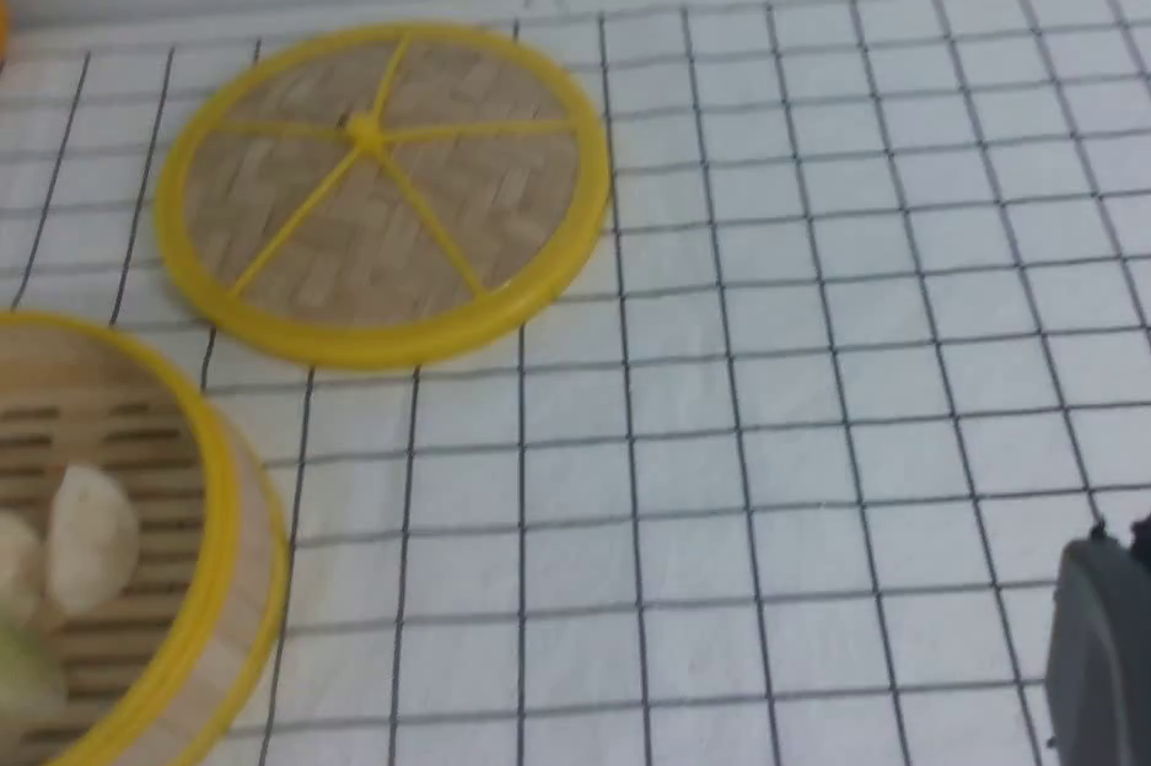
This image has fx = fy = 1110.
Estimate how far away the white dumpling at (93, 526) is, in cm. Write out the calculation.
Physical size ≈ 5.7 cm
Edges: (91, 610), (96, 467)
Apparent size = sqrt((96 - 91)^2 + (610 - 467)^2) = 143 px
Depth = focal length * physical size / apparent size = 1110 * 5.7 / 143 = 44.2 cm
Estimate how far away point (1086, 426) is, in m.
0.481
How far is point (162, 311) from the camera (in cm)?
53.2
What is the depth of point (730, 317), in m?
0.519
